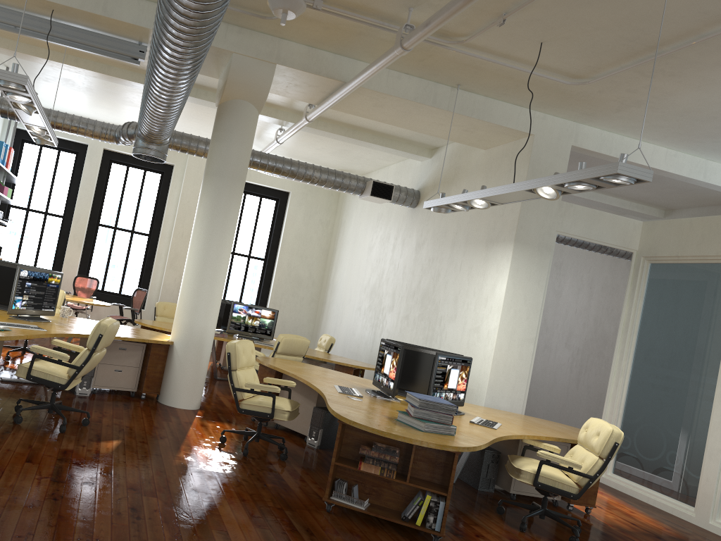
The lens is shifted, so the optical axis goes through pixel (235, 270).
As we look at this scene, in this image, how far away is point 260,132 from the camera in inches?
456

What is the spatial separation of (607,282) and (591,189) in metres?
8.47

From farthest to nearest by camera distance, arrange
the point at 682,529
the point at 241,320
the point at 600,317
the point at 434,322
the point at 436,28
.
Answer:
the point at 600,317
the point at 241,320
the point at 434,322
the point at 682,529
the point at 436,28

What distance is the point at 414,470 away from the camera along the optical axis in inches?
185

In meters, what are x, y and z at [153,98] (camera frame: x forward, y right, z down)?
(6.85, -0.90, -1.88)

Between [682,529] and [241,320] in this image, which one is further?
[241,320]

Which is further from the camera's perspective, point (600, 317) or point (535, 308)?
point (600, 317)

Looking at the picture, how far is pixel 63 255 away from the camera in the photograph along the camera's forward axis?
44.7 feet

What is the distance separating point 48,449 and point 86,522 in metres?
1.34

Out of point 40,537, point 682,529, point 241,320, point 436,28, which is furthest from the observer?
point 241,320

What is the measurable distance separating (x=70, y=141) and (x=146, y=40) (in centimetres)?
684

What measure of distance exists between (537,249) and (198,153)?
5.10 meters

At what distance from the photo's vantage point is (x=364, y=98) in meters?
7.79

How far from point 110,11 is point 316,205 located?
27.7 ft

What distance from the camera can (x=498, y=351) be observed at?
25.5 feet

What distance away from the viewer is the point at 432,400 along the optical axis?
4729 millimetres

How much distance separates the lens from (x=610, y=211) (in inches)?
483

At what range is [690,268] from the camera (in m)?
7.44

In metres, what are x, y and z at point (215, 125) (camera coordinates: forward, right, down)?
(7.53, -0.24, -1.75)

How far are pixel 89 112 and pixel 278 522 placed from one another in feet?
33.9

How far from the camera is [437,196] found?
32.8 ft

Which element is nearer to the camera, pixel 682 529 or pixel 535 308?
pixel 682 529

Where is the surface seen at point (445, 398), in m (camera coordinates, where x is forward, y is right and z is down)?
(6.00, 2.01, 1.23)
